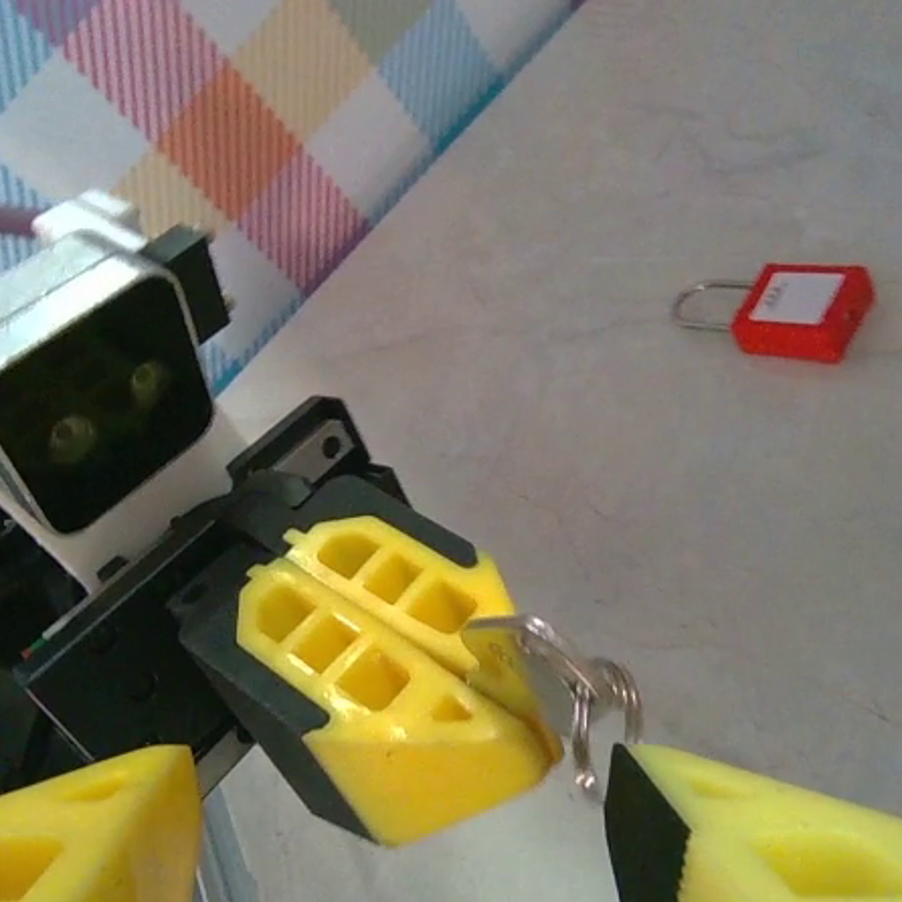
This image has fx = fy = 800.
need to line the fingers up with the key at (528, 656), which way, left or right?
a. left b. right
b

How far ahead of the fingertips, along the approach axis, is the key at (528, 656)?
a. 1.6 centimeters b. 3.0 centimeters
b

